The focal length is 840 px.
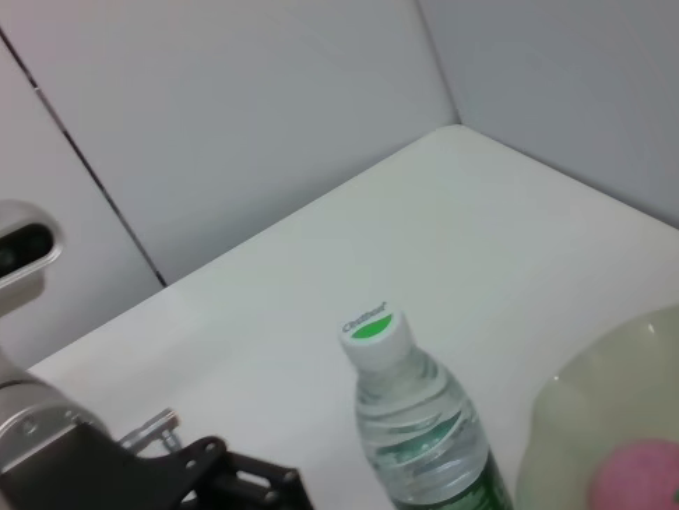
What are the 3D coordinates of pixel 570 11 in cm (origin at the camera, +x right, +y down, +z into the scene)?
(16.5, -17.4, 60.2)

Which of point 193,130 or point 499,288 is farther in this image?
point 193,130

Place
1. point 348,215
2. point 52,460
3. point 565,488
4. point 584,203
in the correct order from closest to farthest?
1. point 52,460
2. point 565,488
3. point 584,203
4. point 348,215

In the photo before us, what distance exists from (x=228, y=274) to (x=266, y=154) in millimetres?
129

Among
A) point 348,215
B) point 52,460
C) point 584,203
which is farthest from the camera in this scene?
point 348,215

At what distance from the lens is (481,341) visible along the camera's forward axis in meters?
0.61

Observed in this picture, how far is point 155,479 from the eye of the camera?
0.35 m

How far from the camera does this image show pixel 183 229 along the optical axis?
2.803 ft

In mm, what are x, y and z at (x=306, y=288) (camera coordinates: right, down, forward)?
(-29, 29, 738)

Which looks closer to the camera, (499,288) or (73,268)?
(499,288)

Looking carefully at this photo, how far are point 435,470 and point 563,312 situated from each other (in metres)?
0.24

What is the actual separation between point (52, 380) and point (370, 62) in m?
0.42

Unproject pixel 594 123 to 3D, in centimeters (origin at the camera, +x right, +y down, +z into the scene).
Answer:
(19.8, -10.2, 65.5)

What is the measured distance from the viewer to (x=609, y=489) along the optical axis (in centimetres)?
41.8

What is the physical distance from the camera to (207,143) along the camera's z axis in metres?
0.82

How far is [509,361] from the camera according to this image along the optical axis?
583mm

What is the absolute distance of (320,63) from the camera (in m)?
0.81

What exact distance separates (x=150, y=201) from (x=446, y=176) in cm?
28.8

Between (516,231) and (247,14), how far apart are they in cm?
31.3

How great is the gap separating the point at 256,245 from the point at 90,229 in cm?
15.8

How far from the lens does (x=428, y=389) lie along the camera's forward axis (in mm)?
395

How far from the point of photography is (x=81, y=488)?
0.36m

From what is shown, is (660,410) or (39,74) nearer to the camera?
(660,410)
